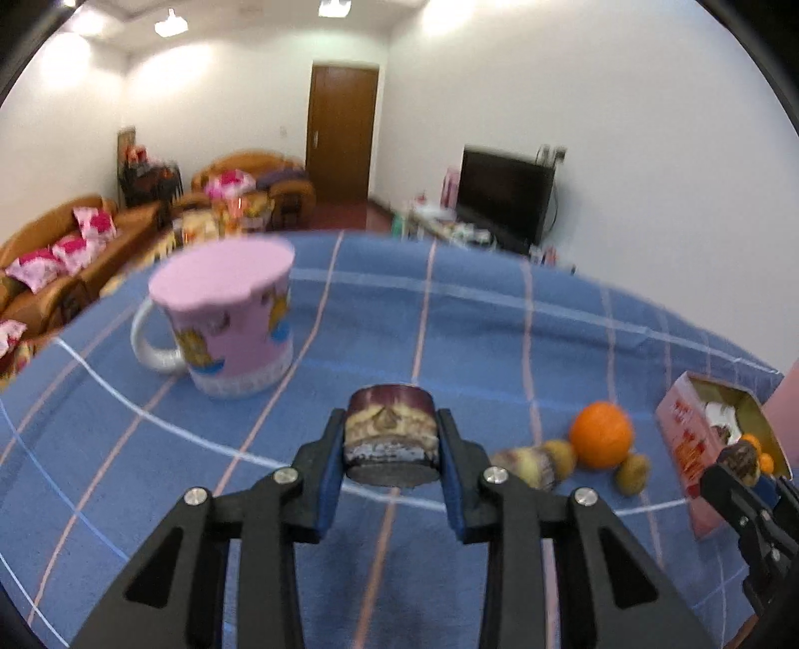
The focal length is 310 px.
The photo places the counter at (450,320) at a depth of twenty-five centimetres.
The photo places the cut taro chunk at a depth of nine centimetres.
In the real scene, the cut taro chunk at (391,432) and the counter are separated by seventeen centimetres, point to point.
The estimated width of the cut taro chunk is three centimetres.
